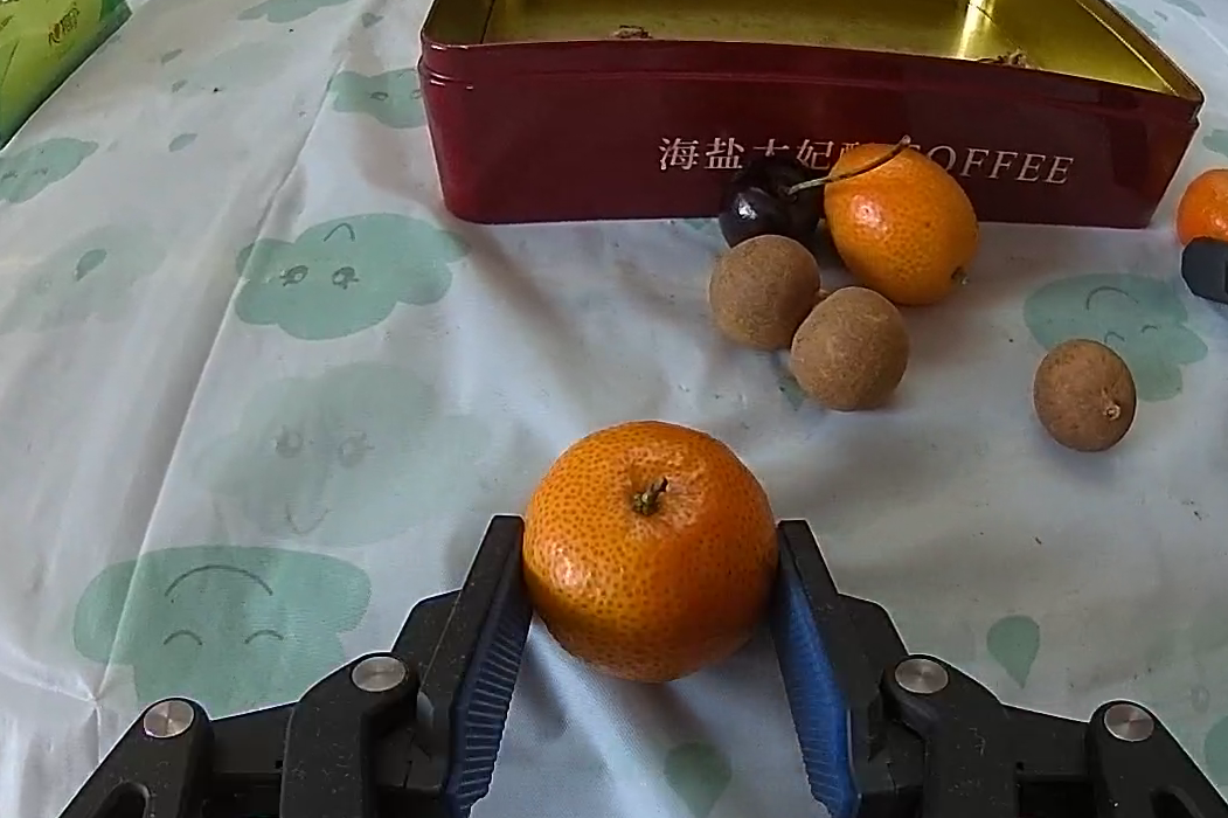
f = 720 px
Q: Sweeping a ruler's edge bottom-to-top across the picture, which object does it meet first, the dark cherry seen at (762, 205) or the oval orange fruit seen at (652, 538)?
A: the oval orange fruit
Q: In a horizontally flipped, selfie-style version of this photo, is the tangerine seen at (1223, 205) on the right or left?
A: left
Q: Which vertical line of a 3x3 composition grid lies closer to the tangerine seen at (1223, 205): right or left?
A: right
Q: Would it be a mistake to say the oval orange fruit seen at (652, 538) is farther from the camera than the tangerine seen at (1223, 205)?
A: yes
